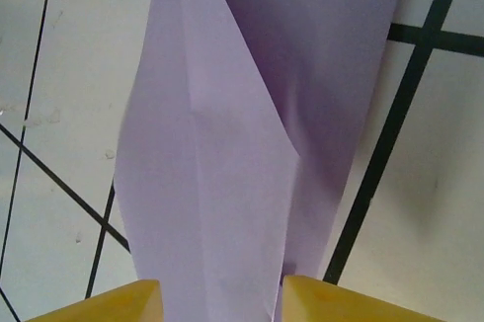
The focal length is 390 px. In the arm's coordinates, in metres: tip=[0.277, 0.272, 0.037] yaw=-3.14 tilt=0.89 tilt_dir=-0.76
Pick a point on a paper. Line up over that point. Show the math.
Paper: at (272, 14)
Spot straight below the gripper: (276, 280)
Error right in the picture: about 0.003 m
Error up in the picture: about 0.077 m
Picture right, in the arm's axes = (cos(yaw), sin(yaw)) = (cos(-3.14), sin(-3.14)) = (-1.000, -0.002)
Picture up, in the arm's axes = (-sin(yaw), cos(yaw)) = (0.002, -1.000)
Move = error right * picture right + error up * picture up = 0.003 * (-1.000, -0.002) + 0.077 * (0.002, -1.000) = (-0.003, -0.077) m
New position = tip + move = (0.277, 0.272) + (-0.003, -0.077) = (0.274, 0.195) m
Length of the move = sqrt((-0.003)^2 + (-0.077)^2) = 0.077 m
Lined up to begin with (within 0.02 m)? 0.077 >= 0.02, so no
